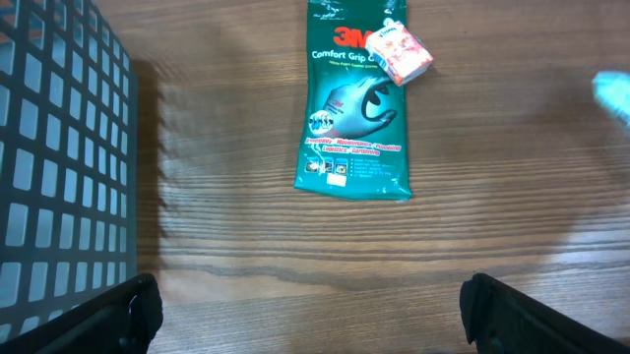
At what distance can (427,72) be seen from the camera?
1.425 feet

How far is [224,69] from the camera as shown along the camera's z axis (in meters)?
0.438

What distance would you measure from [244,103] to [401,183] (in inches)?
8.92

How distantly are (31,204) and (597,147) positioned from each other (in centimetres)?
58.6

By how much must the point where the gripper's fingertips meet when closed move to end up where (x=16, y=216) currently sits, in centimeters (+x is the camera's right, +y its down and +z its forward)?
(-18.4, -1.0, 10.1)

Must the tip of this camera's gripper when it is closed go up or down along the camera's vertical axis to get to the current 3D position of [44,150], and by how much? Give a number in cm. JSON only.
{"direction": "up", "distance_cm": 5.3}

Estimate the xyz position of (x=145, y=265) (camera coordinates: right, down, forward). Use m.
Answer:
(-0.200, 0.102, 0.373)

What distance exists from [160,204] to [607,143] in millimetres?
572

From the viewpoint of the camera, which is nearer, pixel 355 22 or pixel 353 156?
pixel 353 156

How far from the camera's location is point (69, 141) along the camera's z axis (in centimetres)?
25.5

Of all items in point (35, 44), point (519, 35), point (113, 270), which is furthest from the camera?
point (519, 35)

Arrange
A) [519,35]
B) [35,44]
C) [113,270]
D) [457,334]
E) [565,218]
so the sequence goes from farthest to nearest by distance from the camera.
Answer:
[519,35], [565,218], [457,334], [113,270], [35,44]

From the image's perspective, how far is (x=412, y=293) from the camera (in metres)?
0.364

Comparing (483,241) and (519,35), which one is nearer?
(483,241)

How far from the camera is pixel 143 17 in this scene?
1.514ft

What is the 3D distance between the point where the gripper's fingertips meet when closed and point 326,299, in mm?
288

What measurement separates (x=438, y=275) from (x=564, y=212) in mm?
177

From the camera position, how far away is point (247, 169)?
40.1cm

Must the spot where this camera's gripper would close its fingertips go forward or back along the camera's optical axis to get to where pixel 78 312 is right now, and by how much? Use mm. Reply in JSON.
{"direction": "back", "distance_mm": 27}

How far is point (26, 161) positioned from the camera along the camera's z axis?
208 millimetres

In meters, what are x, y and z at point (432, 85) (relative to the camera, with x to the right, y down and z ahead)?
(0.158, -0.126, 0.429)

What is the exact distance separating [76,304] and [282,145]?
10.19 inches

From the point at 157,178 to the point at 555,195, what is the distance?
496 mm

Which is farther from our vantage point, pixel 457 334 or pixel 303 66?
pixel 303 66

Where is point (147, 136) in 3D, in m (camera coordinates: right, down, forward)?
(-0.219, -0.055, 0.414)

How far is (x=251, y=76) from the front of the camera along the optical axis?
0.435 metres

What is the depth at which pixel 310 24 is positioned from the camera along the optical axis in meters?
0.438
